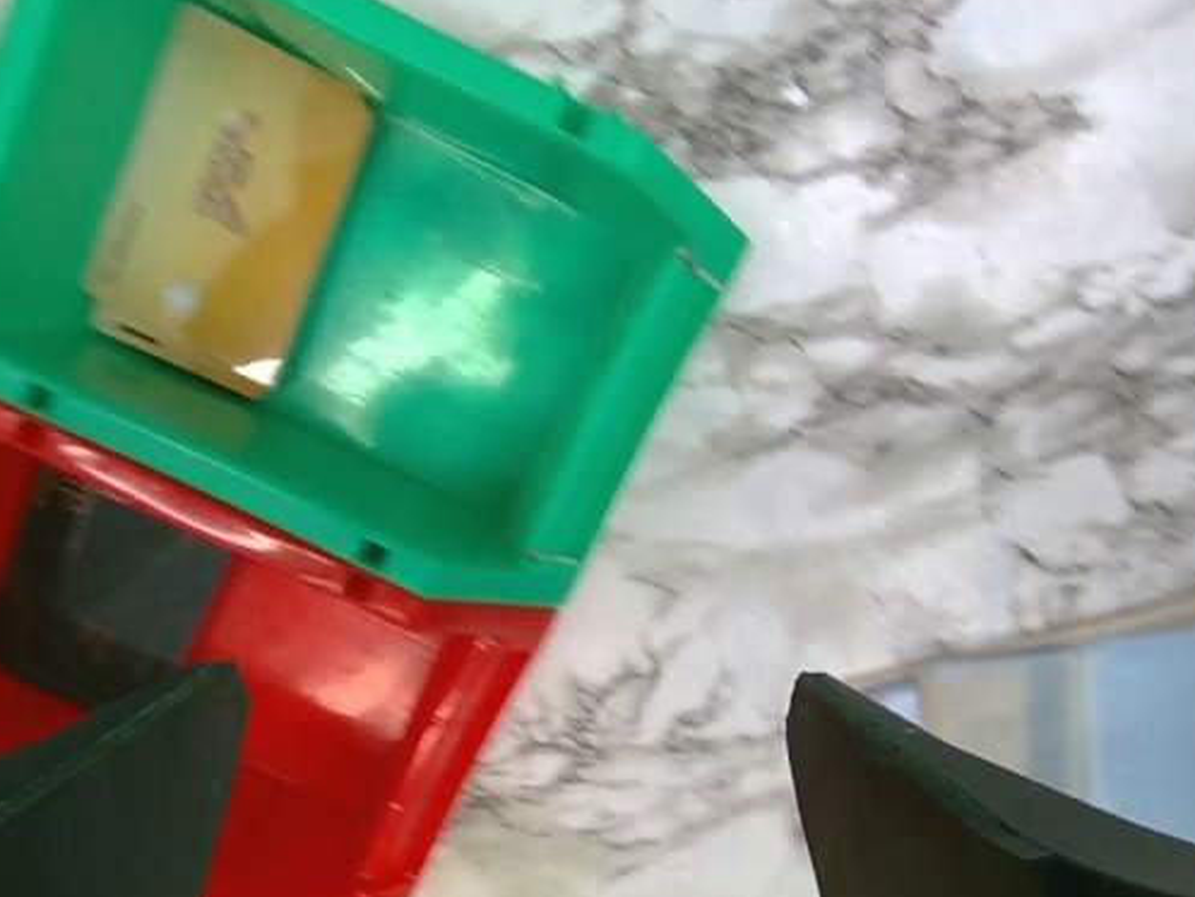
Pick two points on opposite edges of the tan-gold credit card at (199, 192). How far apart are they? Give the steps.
True span: about 6.1 cm
Edge pixels: (126, 164), (328, 242)
Apparent span = sqrt((328 - 126)^2 + (242 - 164)^2) = 217 px
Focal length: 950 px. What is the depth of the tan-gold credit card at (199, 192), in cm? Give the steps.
Depth = focal length * true span / apparent span = 950 * 6.1 / 217 = 26.7 cm
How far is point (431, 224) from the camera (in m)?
0.288
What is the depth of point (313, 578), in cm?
24.0
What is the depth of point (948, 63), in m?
0.279
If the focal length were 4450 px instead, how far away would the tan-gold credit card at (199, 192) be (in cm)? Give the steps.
Depth = focal length * true span / apparent span = 4450 * 6.1 / 217 = 125.1 cm
